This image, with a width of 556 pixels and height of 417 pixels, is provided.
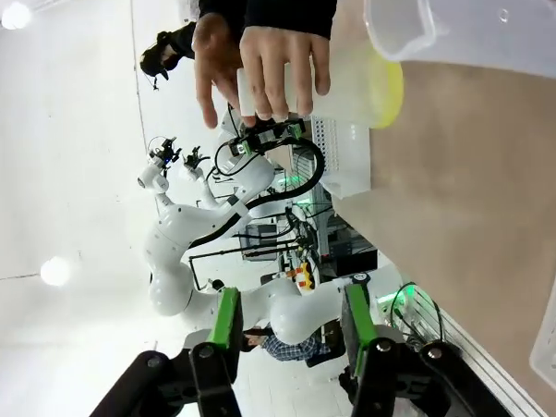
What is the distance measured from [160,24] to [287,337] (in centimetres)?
417.9

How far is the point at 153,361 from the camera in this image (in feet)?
0.312

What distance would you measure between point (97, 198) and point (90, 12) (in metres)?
2.638

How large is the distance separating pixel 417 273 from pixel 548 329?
363mm

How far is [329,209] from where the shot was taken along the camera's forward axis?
1.952 metres

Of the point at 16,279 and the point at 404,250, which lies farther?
the point at 16,279

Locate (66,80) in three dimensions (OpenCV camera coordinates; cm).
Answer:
(-286.4, -175.1, 369.7)

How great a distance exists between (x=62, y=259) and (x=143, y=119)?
103.93 inches

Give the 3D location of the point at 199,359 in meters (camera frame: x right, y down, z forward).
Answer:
(-0.025, 0.048, 0.098)

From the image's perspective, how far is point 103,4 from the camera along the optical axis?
3.408 meters

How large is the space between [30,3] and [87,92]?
1.797m

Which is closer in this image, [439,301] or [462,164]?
[462,164]

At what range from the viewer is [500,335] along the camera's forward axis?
34.3cm

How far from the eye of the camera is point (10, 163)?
153.39 inches

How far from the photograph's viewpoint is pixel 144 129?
414.5 centimetres

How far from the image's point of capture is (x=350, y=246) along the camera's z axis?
2.114m

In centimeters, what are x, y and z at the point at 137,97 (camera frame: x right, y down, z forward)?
(-184.0, -145.9, 396.6)

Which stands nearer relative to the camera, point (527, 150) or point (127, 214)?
point (527, 150)

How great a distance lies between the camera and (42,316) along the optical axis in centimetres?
416.1

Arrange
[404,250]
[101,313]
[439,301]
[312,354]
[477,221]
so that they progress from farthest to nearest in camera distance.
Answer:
[101,313] → [312,354] → [404,250] → [439,301] → [477,221]

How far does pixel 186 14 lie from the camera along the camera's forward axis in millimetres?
3665

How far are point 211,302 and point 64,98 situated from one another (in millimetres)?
4381

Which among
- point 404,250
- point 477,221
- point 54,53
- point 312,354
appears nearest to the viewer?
point 477,221
